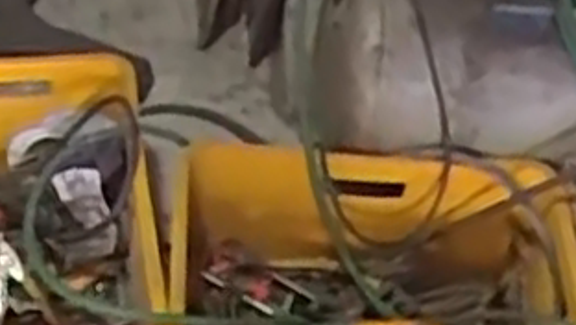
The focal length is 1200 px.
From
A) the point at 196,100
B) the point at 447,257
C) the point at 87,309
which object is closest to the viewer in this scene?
the point at 87,309

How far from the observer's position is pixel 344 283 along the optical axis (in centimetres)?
184.0

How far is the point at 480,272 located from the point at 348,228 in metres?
0.25

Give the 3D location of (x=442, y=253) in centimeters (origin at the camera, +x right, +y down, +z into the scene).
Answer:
(23.3, 13.9, 183.6)

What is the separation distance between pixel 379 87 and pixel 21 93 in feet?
1.81

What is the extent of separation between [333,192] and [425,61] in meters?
0.23

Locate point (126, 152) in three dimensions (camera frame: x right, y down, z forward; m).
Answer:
(-0.240, -0.015, 1.770)

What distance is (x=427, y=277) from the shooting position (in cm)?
186.2

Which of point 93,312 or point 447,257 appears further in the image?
point 447,257

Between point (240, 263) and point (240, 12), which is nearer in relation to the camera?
point (240, 263)

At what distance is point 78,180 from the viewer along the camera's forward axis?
5.673ft

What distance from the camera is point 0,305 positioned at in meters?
1.65

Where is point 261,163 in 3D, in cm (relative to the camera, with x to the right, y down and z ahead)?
(-4.0, 0.1, 179.4)

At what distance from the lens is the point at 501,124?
172.4 centimetres

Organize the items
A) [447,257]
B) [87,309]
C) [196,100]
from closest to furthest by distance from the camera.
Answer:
[87,309]
[447,257]
[196,100]

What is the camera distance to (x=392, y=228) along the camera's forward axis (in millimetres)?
1776

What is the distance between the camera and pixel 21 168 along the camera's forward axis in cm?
185.0

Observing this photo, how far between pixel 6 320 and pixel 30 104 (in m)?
0.36

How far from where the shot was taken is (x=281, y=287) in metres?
1.79

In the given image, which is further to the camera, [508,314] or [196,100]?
[196,100]

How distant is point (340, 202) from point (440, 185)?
0.475ft

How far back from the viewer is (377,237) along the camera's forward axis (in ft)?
5.87

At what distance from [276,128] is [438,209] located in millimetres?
606
